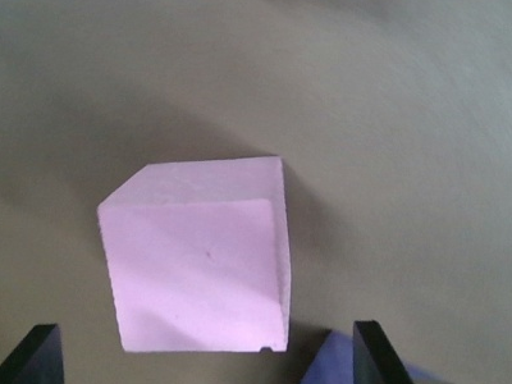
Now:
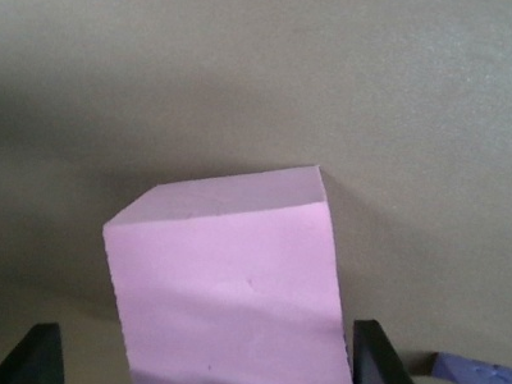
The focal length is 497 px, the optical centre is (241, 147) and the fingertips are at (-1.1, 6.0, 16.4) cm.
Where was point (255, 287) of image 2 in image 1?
[213, 259]
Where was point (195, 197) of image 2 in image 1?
[174, 182]
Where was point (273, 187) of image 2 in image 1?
[237, 177]
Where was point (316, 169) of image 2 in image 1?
[278, 160]
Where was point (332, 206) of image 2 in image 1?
[285, 193]
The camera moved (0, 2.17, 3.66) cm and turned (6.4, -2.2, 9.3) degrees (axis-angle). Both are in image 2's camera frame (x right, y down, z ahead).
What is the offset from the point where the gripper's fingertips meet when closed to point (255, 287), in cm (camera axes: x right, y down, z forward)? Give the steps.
In image 1: (213, 259)
Lens distortion: small
With the camera's turn undone = (213, 259) rotated by (-6.4, 2.2, -9.3) degrees = (255, 320)
Parallax in y = 320 - 287 = 33 px
Pixels from centre = 320 - 147 = 173 px
Depth = (focal length * move down - pixels from centre * move ahead) / parallax = (497 * 2.17 - 173 * 3.66) / 33 = (1078.49 - 633.18) / 33 = 445.31 / 33 = 13.5 cm
Right of the camera = (x - centre x) * depth / focal length = (255 - 241) * 13.5 / 497 = 0.4 cm
Down from the camera = (y - centre y) * depth / focal length = (287 - 147) * 13.5 / 497 = 3.8 cm
Offset = (right, down, depth) - fingertips = (0.4, 3.8, 13.5) - (-1.1, 6.0, 16.4) = (1.5, -2.2, -2.9) cm
Would the fingertips close on that exact spot? no
